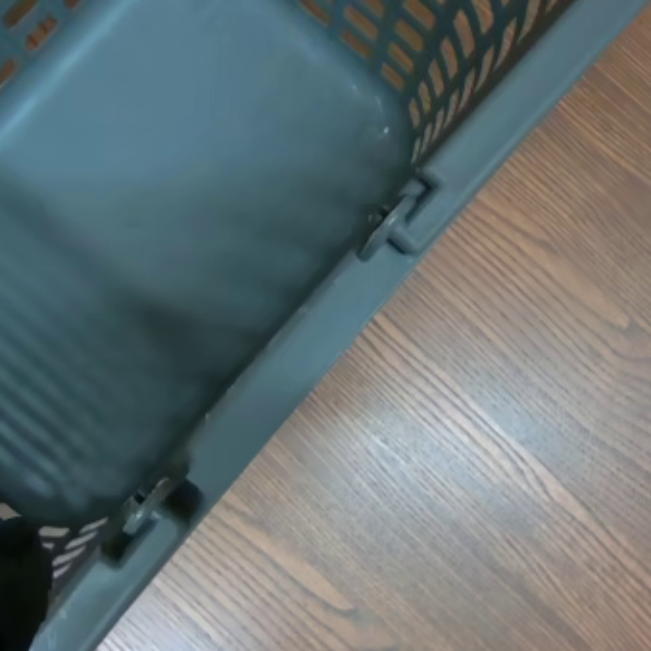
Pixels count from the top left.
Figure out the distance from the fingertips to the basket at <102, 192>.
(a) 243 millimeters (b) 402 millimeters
b
